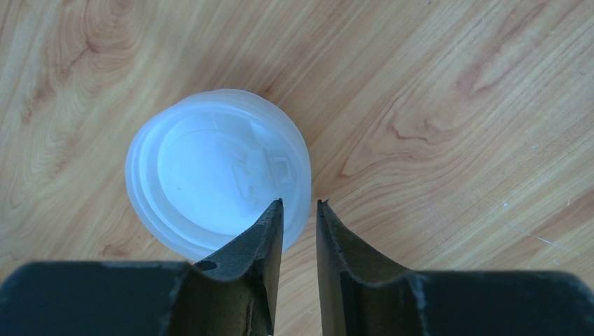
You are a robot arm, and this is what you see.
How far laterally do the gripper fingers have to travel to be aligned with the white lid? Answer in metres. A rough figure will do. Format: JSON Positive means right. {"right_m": -0.04}
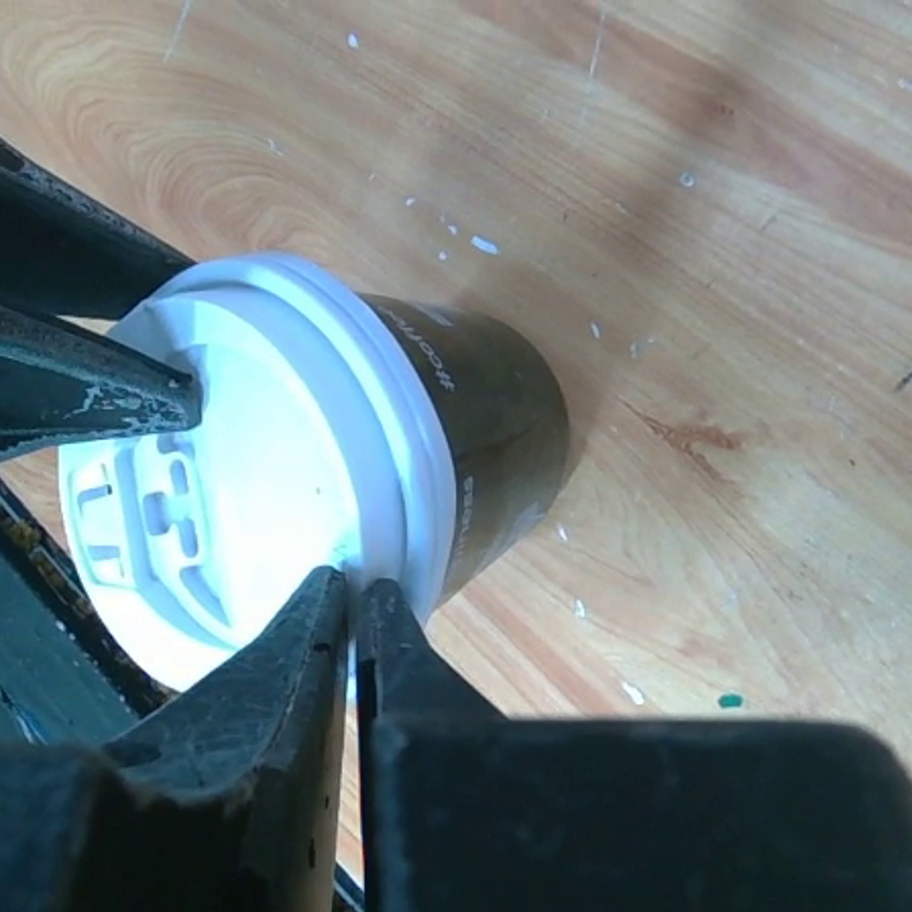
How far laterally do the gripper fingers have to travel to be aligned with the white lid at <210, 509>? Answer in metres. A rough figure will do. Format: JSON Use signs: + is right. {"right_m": -0.03}
